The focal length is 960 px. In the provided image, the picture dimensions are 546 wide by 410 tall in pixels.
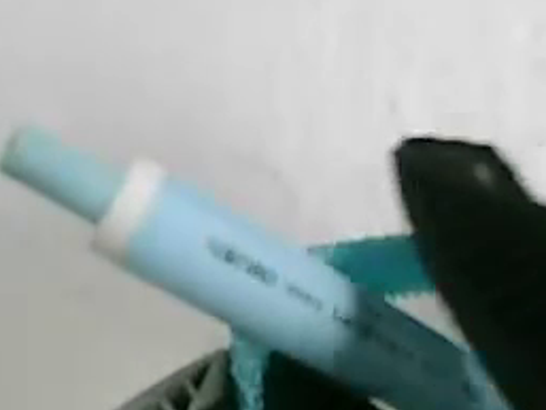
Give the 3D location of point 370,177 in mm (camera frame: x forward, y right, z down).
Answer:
(307, 31, -9)

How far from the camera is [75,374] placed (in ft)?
1.034

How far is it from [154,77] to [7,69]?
5.4 centimetres

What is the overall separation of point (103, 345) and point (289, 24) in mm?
122

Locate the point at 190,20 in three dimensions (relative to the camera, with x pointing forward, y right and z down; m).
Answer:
(0.325, -0.028, -0.062)

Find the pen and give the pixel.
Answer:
[239, 277]

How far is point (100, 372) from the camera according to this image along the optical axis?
31.3cm

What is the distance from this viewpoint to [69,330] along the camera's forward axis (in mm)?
320

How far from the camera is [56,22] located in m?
0.334

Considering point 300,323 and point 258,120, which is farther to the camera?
point 258,120

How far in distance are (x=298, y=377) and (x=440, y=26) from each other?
0.671ft

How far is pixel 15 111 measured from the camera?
334 mm

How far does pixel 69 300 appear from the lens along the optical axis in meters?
0.322

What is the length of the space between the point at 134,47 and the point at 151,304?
0.285ft

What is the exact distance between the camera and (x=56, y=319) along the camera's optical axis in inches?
12.67

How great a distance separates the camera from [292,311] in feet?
0.386

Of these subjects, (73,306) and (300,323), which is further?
(73,306)
